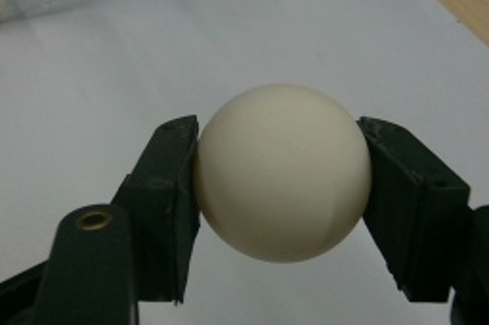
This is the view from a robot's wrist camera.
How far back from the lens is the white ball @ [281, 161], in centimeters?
about 8.1 centimeters
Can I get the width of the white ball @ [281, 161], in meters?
about 0.036 meters
